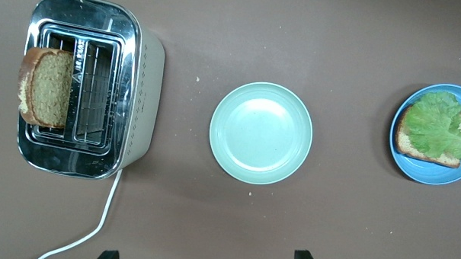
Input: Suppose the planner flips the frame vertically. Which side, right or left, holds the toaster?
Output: Left.
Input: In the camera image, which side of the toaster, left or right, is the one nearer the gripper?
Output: Right.
